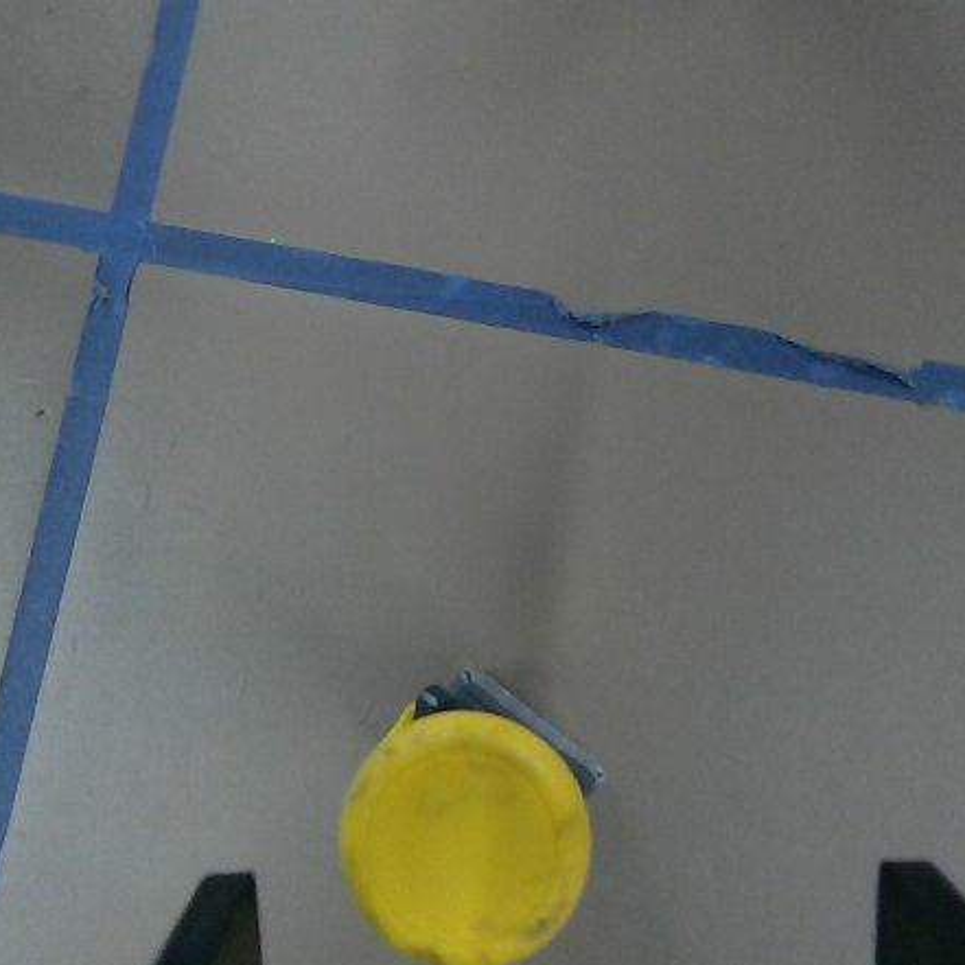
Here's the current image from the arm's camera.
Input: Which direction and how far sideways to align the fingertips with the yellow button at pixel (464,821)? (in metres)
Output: 0.015 m left.
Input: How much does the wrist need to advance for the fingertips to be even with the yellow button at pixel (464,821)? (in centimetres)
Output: 0.7 cm.
